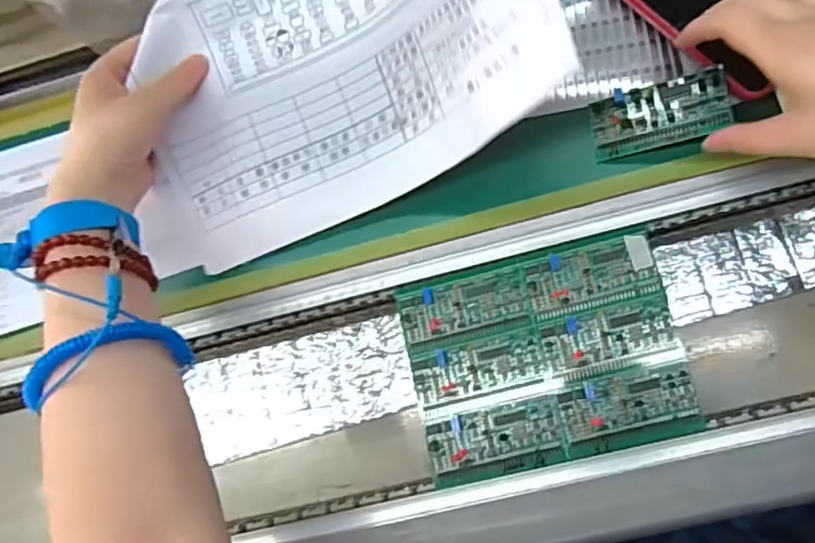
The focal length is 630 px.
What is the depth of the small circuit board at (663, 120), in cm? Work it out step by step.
Endpoints: (593, 138), (736, 101)
Actual size ≈ 9.0 cm
Apparent size = √((736 - 593)² + (138 - 101)²) = 148 px
Distance = focal length · actual size / apparent size = 630 · 9.0 / 148 = 38.3 cm
